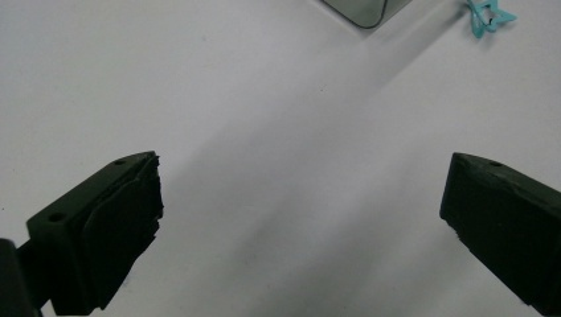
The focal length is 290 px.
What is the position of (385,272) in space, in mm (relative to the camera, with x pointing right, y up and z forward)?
(43, -47, 118)

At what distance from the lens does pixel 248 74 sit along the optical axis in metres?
0.159

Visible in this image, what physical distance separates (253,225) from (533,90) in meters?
0.146

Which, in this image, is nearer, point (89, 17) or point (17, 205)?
point (17, 205)

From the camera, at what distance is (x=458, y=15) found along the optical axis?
15.3 centimetres

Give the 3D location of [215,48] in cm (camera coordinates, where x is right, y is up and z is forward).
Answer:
(-3.9, 6.5, 16.9)

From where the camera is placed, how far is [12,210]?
15.2cm

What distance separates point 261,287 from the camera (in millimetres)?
123

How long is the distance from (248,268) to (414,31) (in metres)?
0.148

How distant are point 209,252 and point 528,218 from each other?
0.375ft

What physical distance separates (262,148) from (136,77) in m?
0.092

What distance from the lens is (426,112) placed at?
13.8 centimetres

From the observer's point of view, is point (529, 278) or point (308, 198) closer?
point (529, 278)

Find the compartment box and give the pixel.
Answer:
[363,12]

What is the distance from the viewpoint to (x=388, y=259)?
0.393 feet

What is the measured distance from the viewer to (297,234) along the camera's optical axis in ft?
0.420

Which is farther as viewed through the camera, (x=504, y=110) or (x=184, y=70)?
(x=184, y=70)

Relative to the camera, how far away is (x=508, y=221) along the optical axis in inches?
2.58
